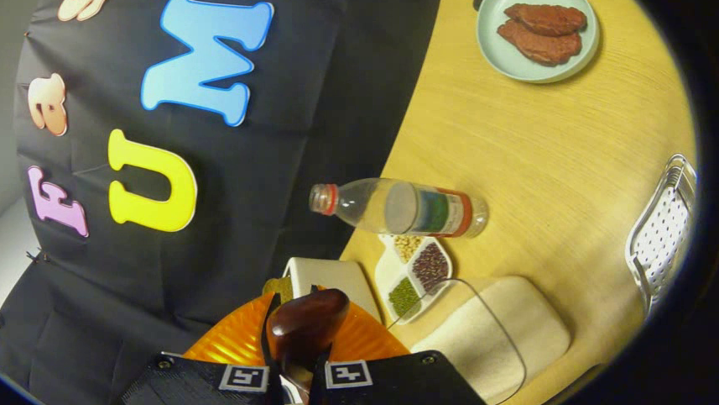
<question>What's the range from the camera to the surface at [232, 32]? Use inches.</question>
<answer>Around 19.2 inches</answer>
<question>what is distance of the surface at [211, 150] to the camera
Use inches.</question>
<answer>Around 25.1 inches</answer>
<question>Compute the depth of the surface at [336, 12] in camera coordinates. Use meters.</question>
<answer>Around 0.519 meters</answer>
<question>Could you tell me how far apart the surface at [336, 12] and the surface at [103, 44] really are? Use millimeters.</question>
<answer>Around 712 millimeters</answer>
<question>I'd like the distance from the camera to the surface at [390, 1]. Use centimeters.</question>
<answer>Around 52.1 centimeters</answer>
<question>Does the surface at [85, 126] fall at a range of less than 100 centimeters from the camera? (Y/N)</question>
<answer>Y</answer>
